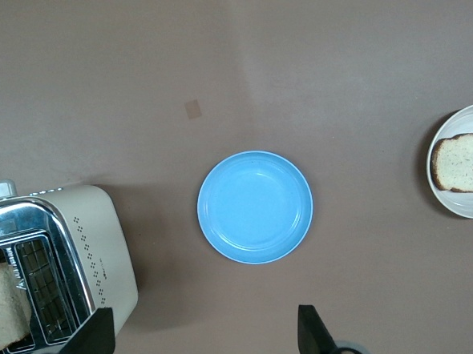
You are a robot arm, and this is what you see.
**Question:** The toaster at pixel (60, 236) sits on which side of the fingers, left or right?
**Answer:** From the hand's current position, the toaster at pixel (60, 236) is to the left.

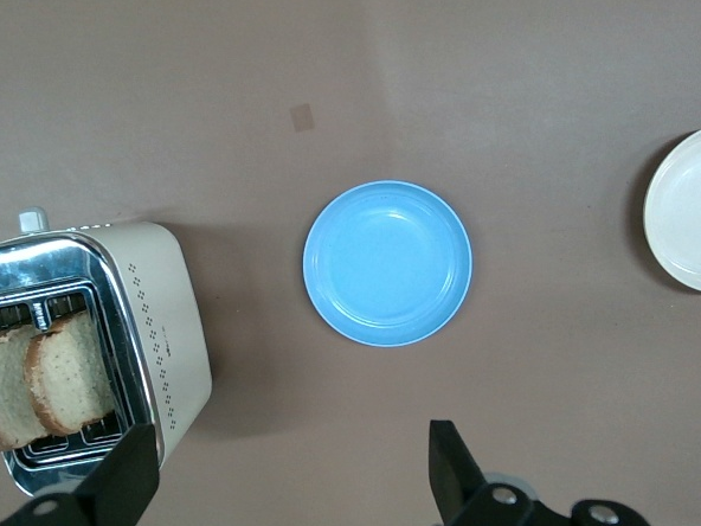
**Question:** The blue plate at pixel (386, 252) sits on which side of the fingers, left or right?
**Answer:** From the hand's current position, the blue plate at pixel (386, 252) is to the right.

